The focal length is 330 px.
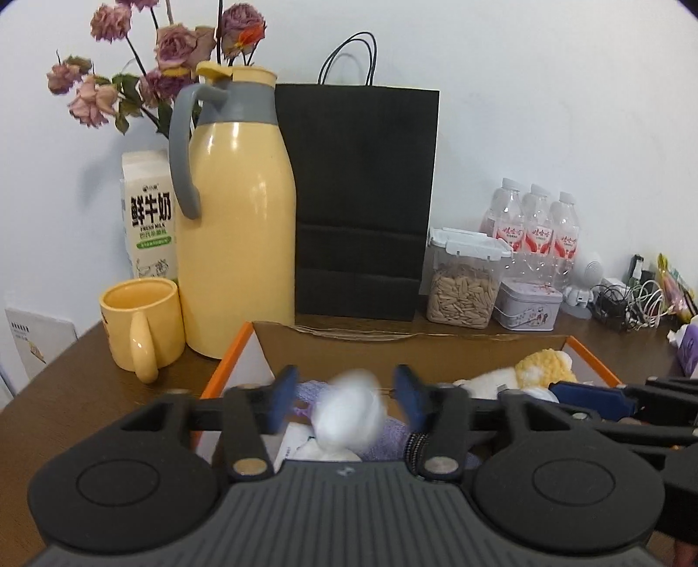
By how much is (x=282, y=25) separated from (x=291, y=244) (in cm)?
40.8

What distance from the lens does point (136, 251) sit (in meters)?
0.368

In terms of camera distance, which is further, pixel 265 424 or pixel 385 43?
pixel 385 43

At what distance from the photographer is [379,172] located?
16.03 inches

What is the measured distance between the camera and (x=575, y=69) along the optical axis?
40.5cm

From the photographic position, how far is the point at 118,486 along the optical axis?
43 millimetres

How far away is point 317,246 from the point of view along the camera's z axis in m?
0.446

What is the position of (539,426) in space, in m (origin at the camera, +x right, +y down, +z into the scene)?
(0.056, 0.039, 0.077)

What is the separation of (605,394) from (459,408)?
123 mm

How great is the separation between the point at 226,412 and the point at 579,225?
0.629 metres

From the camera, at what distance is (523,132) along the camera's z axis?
0.470m

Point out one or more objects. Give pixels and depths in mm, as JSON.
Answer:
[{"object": "yellow thermos jug", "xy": [238, 218], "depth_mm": 293}, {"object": "cardboard box", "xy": [393, 349], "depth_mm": 287}, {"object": "yellow mug", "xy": [142, 327], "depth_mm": 258}, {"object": "black paper bag", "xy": [362, 196], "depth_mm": 421}]

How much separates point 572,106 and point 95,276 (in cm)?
107.0

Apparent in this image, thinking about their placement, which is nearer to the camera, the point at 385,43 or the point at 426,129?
the point at 426,129

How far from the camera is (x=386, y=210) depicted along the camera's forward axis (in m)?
0.423

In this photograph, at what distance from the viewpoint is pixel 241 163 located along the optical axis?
280 millimetres

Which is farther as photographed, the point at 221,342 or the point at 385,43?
the point at 385,43

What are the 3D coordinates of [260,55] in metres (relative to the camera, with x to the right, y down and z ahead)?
(-0.148, -0.402, 0.432)
